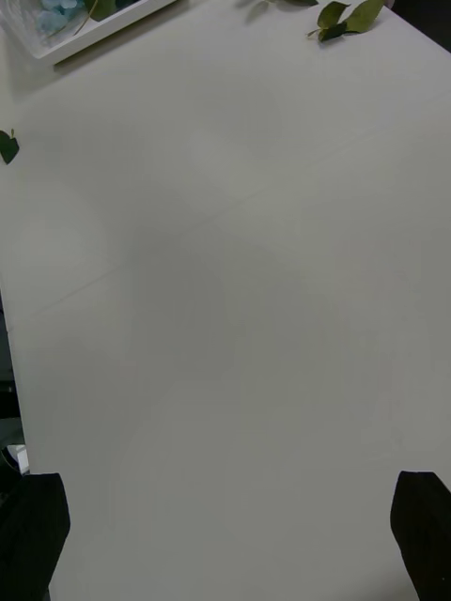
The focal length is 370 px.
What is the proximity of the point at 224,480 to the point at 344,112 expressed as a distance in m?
0.494

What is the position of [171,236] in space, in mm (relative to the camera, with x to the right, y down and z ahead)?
(-67, -89, 502)

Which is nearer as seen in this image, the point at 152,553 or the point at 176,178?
the point at 152,553

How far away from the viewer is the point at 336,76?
53.9 cm

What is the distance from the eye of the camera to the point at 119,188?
562 mm

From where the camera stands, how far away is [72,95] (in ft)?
2.262

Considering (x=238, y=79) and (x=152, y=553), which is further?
(x=238, y=79)

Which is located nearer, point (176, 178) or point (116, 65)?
point (176, 178)

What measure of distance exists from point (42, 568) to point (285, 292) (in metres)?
0.370

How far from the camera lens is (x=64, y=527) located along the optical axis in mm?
96

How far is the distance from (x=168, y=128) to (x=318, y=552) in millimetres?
590

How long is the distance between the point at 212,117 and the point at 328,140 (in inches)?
7.34

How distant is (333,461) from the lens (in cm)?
35.0

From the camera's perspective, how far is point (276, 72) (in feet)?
1.884

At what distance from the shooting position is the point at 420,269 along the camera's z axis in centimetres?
39.9

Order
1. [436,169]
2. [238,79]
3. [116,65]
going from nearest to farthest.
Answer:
[436,169] → [238,79] → [116,65]

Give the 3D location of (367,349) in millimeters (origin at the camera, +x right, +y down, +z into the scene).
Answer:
(152, 50, 381)

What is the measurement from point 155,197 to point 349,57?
14.12 inches

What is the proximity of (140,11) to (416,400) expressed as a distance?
798 millimetres

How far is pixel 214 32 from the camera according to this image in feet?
2.148

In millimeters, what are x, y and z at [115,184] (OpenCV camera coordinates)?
(-163, -181, 569)

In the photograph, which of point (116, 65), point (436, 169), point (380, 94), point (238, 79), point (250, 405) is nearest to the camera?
point (250, 405)

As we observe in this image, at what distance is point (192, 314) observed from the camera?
44.8 cm
